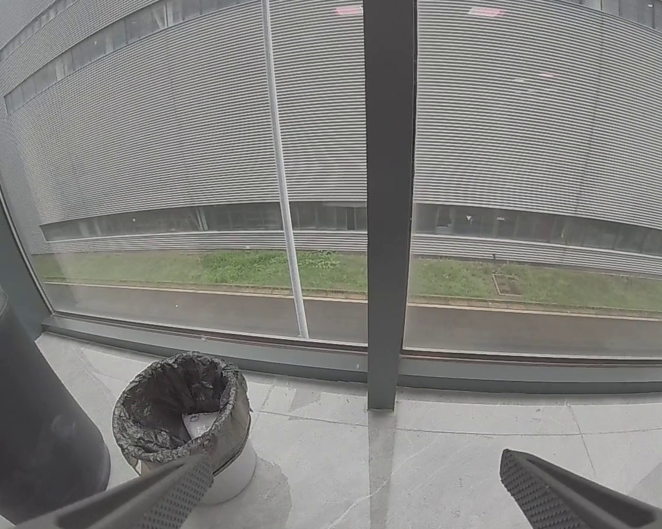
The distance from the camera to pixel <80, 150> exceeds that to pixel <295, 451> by 98 mm.
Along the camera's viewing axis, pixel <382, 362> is 565 mm out.
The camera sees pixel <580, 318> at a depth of 599 mm.
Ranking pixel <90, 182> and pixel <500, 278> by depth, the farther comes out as pixel <90, 182>.
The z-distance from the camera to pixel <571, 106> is 424 mm.
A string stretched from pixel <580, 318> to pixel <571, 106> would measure 477 mm.
